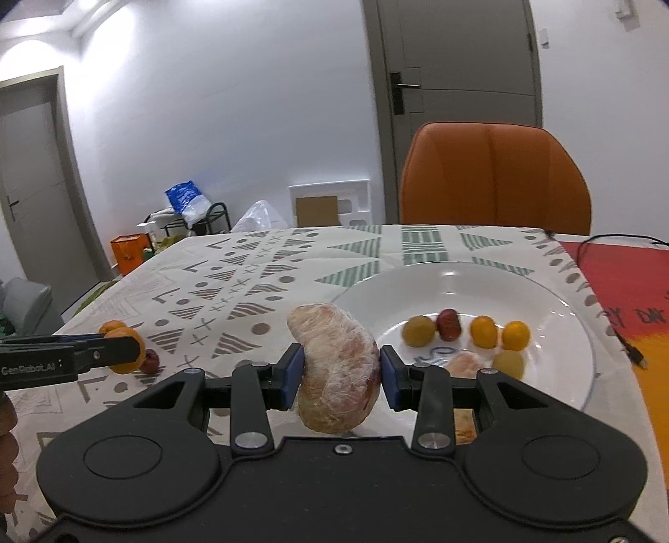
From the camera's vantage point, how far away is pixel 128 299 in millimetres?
382

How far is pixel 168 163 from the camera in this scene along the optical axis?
1.81 metres

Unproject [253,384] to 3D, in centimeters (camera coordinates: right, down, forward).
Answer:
(-2.5, 3.0, 8.1)

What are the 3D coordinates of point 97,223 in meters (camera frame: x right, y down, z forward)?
(-2.144, -0.458, 2.069)

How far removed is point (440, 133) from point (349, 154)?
1025 millimetres

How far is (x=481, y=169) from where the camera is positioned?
64.6 cm

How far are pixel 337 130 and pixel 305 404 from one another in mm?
1637

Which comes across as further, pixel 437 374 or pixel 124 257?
pixel 124 257

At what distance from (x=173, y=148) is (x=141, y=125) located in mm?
374

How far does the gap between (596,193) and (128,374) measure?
1398 millimetres

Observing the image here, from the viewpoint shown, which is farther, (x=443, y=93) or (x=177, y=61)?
(x=177, y=61)

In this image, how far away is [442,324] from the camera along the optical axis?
235 mm

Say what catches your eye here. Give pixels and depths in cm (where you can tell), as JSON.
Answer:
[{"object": "peeled citrus segment", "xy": [338, 367], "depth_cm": 12.1}, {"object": "white plate", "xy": [556, 292]}]

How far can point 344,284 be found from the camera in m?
0.34

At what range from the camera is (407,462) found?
0.166 feet

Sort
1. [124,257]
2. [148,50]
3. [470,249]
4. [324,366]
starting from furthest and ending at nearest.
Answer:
[124,257] → [148,50] → [470,249] → [324,366]

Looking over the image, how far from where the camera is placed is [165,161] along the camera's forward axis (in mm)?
1805

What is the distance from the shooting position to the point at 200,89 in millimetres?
1523
